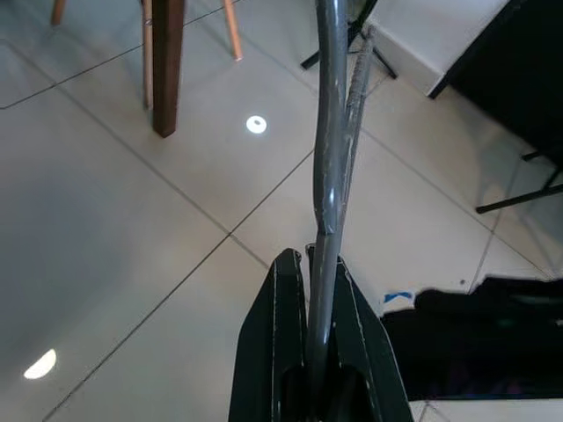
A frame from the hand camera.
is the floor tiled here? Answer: Yes, it's tiled.
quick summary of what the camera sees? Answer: A dark gripper and a long grey rod-like object above a pale tiled floor, with furniture legs at the top and dark objects on the right.
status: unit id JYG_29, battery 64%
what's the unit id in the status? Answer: The unit id is JYG_29.
Relative to the camera, is the pale floor tiles at pixel <132, 228> farther off than the spot at pixel <327, 271>? True or false? Answer: true
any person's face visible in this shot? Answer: No, none visible.
